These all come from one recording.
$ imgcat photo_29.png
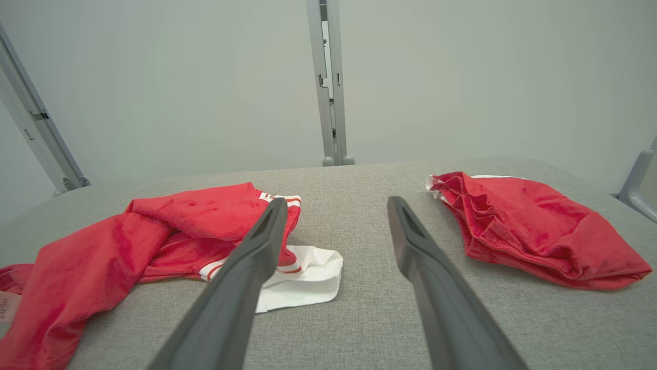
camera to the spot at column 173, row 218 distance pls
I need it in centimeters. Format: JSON {"result_cm": 27.1}
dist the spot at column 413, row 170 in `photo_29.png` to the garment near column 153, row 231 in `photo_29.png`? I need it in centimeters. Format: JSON {"result_cm": 39.3}
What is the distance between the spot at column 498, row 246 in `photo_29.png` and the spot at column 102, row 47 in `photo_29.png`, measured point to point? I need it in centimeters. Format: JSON {"result_cm": 109.8}
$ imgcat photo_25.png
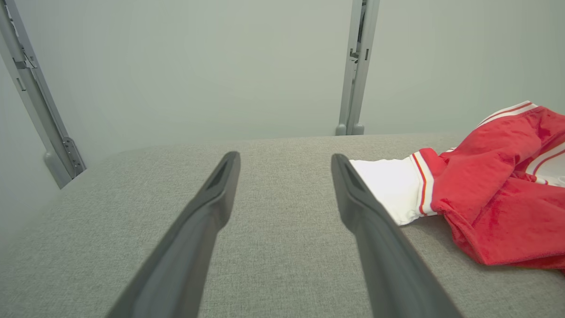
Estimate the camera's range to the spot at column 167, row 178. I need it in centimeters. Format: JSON {"result_cm": 34.4}
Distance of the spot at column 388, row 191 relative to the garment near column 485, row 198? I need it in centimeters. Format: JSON {"result_cm": 9.8}
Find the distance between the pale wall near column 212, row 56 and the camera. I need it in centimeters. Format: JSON {"result_cm": 68.7}
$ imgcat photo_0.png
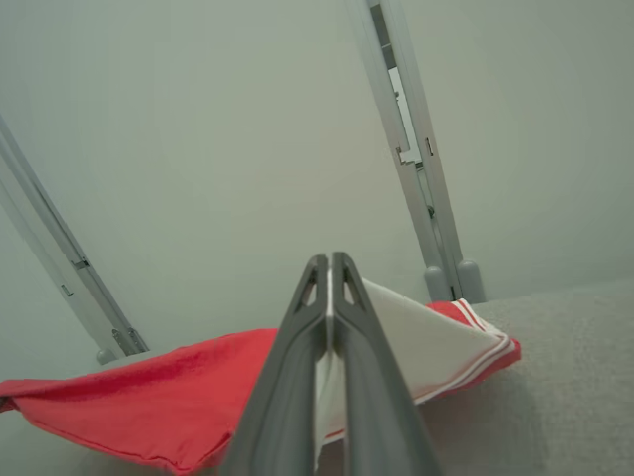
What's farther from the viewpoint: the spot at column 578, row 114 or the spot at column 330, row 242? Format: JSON {"result": "spot at column 330, row 242"}
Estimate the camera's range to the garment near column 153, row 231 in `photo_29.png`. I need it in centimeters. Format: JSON {"result_cm": 28.8}
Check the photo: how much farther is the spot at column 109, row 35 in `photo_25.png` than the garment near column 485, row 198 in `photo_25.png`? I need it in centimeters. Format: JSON {"result_cm": 38.6}
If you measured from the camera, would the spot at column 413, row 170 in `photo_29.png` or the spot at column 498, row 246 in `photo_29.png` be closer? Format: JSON {"result": "spot at column 498, row 246 in `photo_29.png`"}
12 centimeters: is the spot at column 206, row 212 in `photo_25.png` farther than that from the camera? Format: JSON {"result": false}
